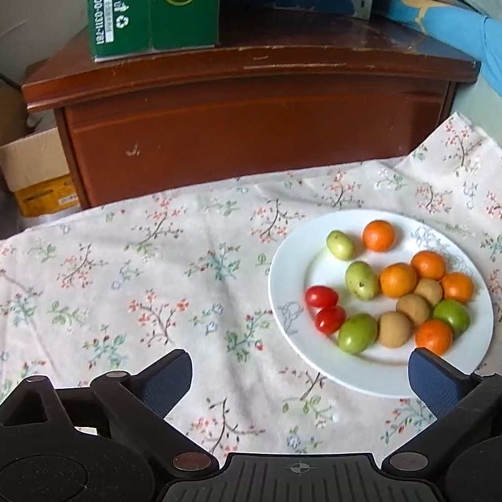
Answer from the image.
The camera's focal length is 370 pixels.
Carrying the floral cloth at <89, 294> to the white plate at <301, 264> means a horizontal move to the right in the frame.
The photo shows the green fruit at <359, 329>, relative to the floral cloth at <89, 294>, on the right.
